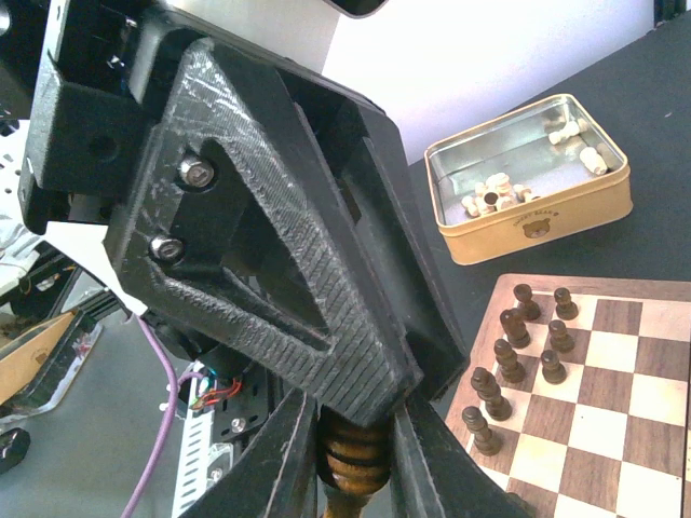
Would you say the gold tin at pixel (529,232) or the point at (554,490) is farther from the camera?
the gold tin at pixel (529,232)
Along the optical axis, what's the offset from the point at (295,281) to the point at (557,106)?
roughly 380 mm
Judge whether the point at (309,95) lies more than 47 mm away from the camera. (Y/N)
Y
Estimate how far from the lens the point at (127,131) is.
roughly 103 mm
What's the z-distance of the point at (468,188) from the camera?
roughly 549 mm
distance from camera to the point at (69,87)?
roughly 91 mm
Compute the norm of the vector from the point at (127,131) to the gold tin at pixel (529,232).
roughly 399 mm
